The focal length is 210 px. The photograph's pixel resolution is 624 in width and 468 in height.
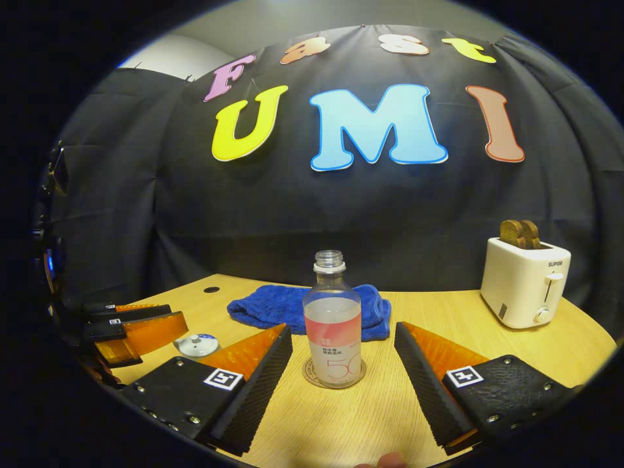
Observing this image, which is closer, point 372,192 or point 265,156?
point 372,192

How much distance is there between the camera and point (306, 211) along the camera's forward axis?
56.5cm

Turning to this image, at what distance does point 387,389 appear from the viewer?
17.1 centimetres

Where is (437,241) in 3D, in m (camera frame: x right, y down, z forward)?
(0.302, 0.019, 0.440)

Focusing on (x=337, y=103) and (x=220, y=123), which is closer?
(x=337, y=103)

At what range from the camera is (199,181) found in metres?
0.730

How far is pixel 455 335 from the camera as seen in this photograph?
0.818 feet

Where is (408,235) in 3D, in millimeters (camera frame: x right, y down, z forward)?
(234, 4, 468)

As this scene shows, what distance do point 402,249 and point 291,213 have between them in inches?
12.59

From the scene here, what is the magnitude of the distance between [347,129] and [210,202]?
551mm

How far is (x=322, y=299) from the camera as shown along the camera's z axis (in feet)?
0.583

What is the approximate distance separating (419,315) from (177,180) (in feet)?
3.546

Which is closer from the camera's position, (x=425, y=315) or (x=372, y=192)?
(x=425, y=315)

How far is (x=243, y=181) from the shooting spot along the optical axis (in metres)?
0.637

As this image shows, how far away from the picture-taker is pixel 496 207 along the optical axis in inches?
14.15

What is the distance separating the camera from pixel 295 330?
0.336 meters

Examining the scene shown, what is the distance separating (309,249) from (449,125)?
550 millimetres
